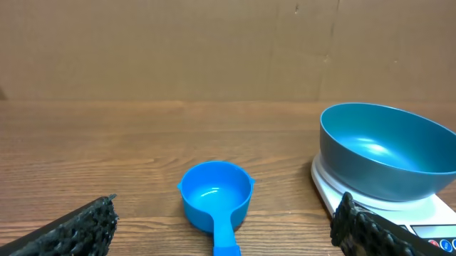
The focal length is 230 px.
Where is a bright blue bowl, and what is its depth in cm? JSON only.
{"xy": [216, 185], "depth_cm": 32.2}
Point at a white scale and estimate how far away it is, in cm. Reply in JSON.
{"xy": [425, 216], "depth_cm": 27.7}
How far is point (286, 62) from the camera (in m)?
0.58
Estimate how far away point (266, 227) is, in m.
0.28
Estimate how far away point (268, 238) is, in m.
0.27
